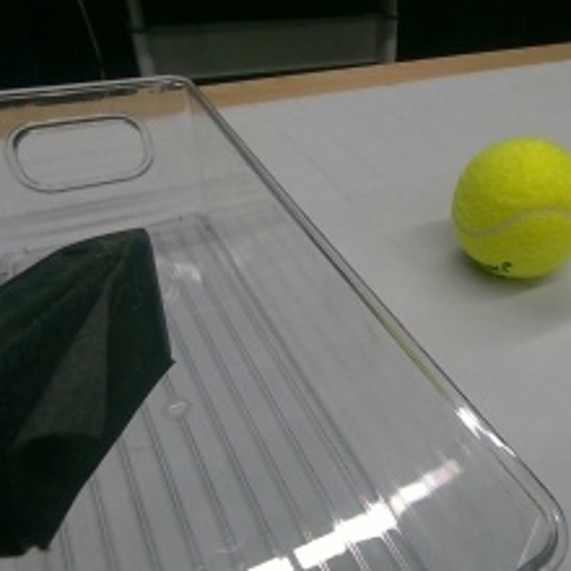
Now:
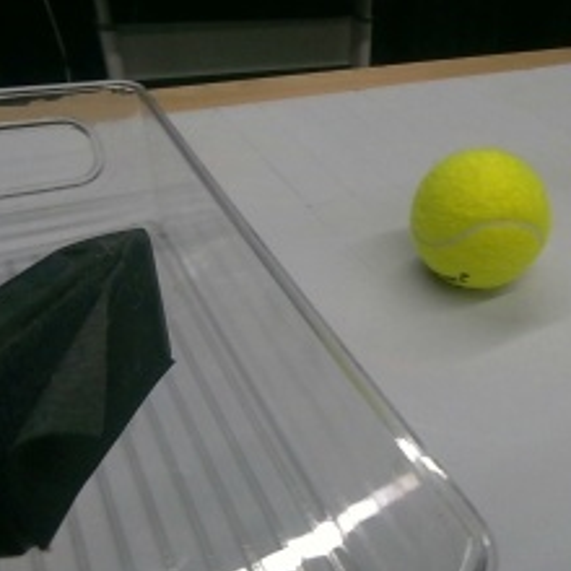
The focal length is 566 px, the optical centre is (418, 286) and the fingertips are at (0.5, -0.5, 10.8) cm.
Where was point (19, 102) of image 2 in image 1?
[75, 99]
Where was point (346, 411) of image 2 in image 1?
[405, 392]
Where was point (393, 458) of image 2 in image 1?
[456, 436]
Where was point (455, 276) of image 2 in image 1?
[497, 265]
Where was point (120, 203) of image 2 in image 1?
[169, 196]
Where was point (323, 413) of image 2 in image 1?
[378, 396]
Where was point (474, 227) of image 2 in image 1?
[518, 215]
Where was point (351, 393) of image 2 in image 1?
[412, 374]
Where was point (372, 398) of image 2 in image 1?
[435, 378]
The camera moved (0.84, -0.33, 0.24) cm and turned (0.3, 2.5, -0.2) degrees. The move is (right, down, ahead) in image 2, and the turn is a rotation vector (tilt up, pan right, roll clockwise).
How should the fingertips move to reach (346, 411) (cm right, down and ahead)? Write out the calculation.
Same point in image 1: (405, 392)
Lens distortion: small
With the camera's turn undone = (405, 392) rotated by (-0.3, -2.5, 0.2) degrees = (380, 395)
Parallax in x = 380 - 346 = 34 px
Pixels from centre = 380 - 418 = -38 px
Depth = (focal length · move right - pixels from centre · move ahead) / parallax = (566 · 0.84 - (-38) · 0.24) / 34 = (475.44 - (-9.12)) / 34 = 484.56 / 34 = 14.3 cm
Right of the camera = (x - centre x) · depth / focal length = (346 - 418) · 14.3 / 566 = -1.8 cm
Down from the camera = (y - centre y) · depth / focal length = (411 - 286) · 14.3 / 566 = 3.2 cm
Offset = (right, down, depth) - fingertips = (-1.8, 3.2, 14.3) - (0.5, -0.5, 10.8) = (-2.3, 3.7, 3.5) cm
Is that point where the fingertips would close? no
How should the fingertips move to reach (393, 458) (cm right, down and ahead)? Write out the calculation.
Same point in image 1: (456, 436)
Lens distortion: small
With the camera's turn undone = (456, 436) rotated by (-0.3, -2.5, 0.2) degrees = (431, 439)
Parallax in x = 431 - 393 = 38 px
Pixels from centre = 431 - 418 = 13 px
Depth = (focal length · move right - pixels from centre · move ahead) / parallax = (566 · 0.84 - 13 · 0.24) / 38 = (475.44 - 3.12) / 38 = 472.32 / 38 = 12.4 cm
Right of the camera = (x - centre x) · depth / focal length = (393 - 418) · 12.4 / 566 = -0.5 cm
Down from the camera = (y - centre y) · depth / focal length = (458 - 286) · 12.4 / 566 = 3.8 cm
Offset = (right, down, depth) - fingertips = (-0.5, 3.8, 12.4) - (0.5, -0.5, 10.8) = (-1.0, 4.3, 1.6) cm
Is that point where the fingertips would close? no
